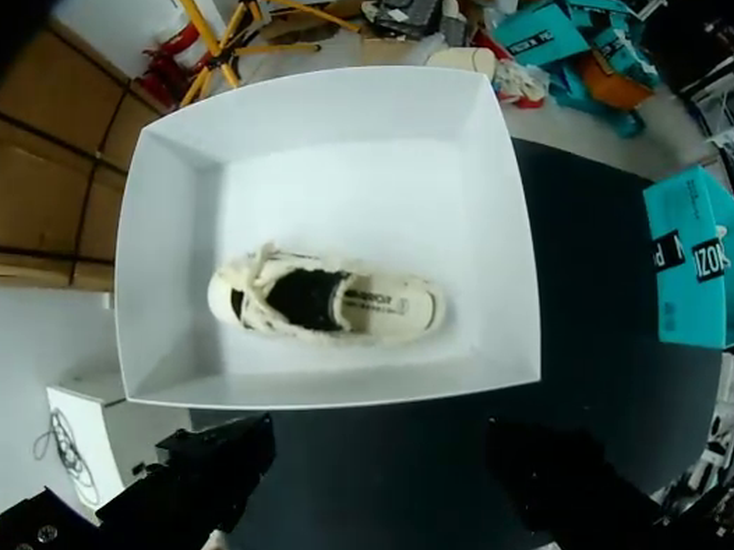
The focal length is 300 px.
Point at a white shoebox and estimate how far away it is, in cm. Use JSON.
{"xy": [380, 165], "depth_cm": 33.6}
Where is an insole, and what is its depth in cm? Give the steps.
Pixel: (380, 307)
Opposite edges: (388, 281), (388, 335)
Size in the image = 335 − 281 = 54 px
Actual size ≈ 5.8 cm
Distance from the camera = focal length × actual size / size in the image = 300 × 5.8 / 54 = 32.2 cm
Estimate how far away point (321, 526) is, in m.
0.35
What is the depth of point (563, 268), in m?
0.35
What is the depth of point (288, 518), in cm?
34.5
